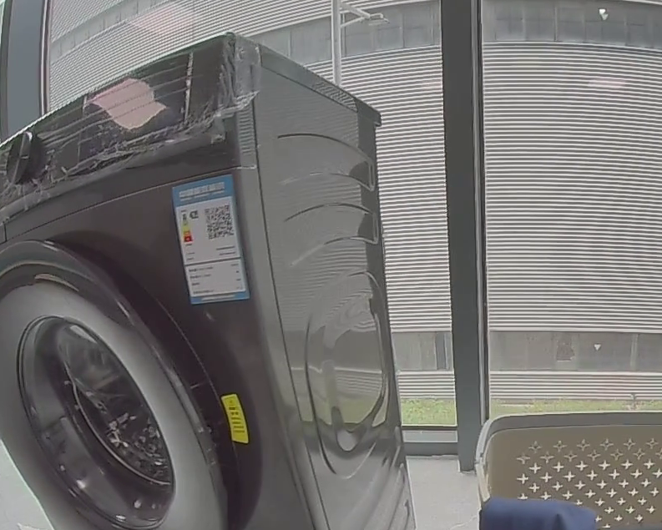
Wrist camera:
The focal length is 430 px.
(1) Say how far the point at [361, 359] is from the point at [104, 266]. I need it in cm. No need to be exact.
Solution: About 35 cm.
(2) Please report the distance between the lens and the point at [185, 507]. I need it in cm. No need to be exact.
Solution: About 46 cm.
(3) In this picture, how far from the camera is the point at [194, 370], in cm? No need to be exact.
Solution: About 44 cm.
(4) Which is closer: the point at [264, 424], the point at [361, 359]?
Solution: The point at [264, 424].
